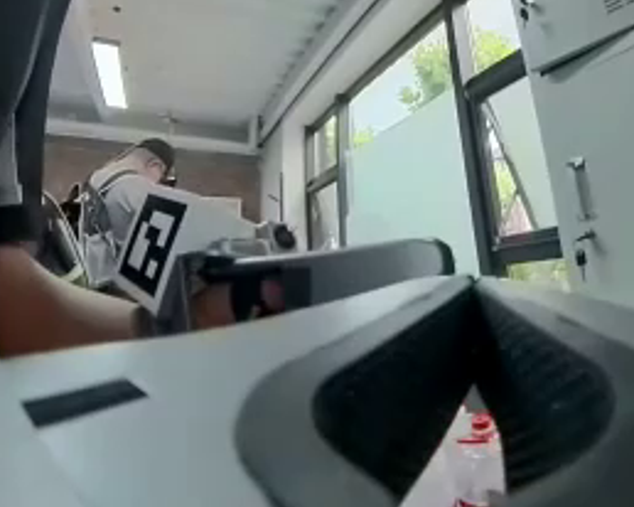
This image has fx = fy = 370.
* **the surface at (276,215) camera depth:** 438 cm
* **the surface at (283,6) distance from the surface at (242,252):** 277 cm
* **nearer item, the surface at (242,252) vs the surface at (173,20):** the surface at (242,252)
* **deeper of the surface at (283,6) and the surface at (202,178):** the surface at (202,178)
* **the surface at (426,143) camera range:** 213 cm
* **the surface at (421,175) distance from lens:** 221 cm
* **measured distance the surface at (202,178) to the surface at (173,20):** 222 cm
